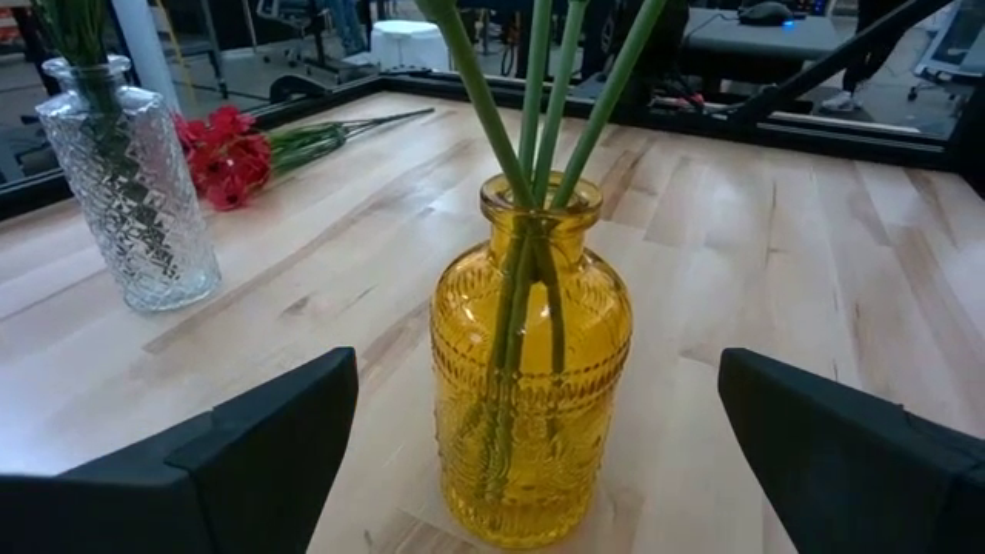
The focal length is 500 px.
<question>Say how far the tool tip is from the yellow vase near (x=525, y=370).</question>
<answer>Approximately 27 mm.</answer>
